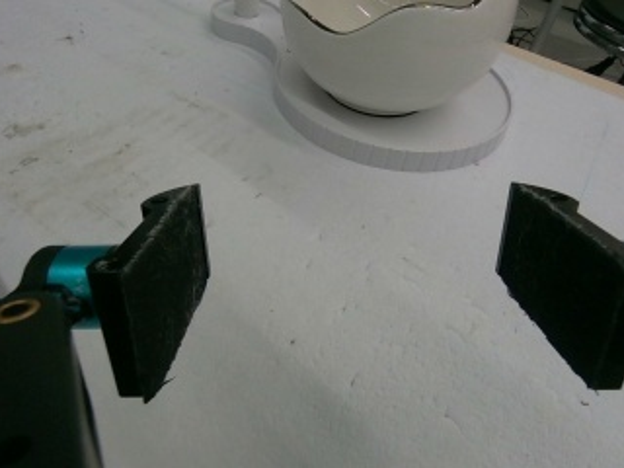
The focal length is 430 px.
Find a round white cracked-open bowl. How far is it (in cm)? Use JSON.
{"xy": [392, 53], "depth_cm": 20.9}
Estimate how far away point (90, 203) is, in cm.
21.4
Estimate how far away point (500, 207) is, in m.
0.241
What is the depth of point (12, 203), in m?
0.210
